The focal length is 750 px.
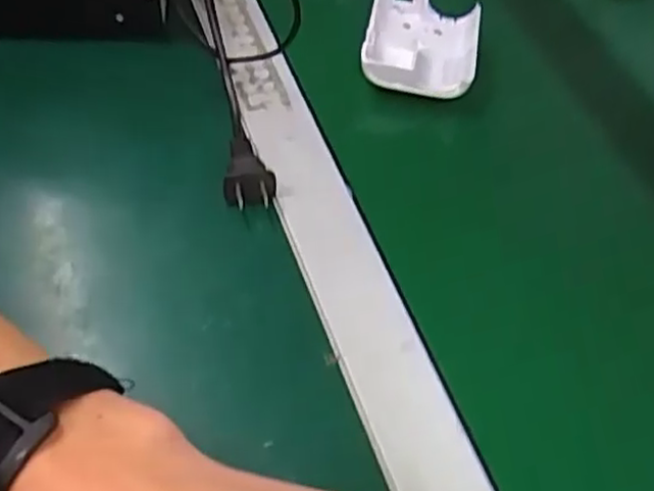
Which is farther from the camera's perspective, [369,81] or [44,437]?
[369,81]

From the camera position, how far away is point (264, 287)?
0.43 m

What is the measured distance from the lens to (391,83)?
45.4 centimetres

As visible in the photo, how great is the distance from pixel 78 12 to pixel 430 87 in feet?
0.69

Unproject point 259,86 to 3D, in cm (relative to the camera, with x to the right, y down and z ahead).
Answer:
(-4.0, -9.6, 45.6)

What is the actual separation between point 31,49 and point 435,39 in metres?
0.26

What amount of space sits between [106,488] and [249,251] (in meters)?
0.19

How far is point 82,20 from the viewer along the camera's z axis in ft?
1.47

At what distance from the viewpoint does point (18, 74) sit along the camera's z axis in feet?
1.55

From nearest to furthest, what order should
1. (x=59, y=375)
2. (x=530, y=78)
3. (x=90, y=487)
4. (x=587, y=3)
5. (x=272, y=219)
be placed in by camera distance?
(x=90, y=487) < (x=59, y=375) < (x=272, y=219) < (x=530, y=78) < (x=587, y=3)

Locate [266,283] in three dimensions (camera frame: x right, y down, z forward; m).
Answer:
(-0.034, 0.021, 0.424)

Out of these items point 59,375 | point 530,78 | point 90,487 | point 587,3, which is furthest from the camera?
point 587,3

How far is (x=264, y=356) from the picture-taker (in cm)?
45.5

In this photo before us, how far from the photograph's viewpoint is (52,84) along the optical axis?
47.6 centimetres

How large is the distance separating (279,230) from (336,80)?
0.13 metres

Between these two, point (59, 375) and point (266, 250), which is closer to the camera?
point (59, 375)

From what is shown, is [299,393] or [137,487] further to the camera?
[299,393]

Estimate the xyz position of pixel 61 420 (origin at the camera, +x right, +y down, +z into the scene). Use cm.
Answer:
(-9.2, 6.1, 26.4)

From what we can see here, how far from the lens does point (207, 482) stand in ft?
0.84

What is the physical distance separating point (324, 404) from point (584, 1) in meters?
0.38

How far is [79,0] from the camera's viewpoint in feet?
1.44

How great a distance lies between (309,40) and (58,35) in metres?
0.16

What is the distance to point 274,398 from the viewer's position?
18.22 inches
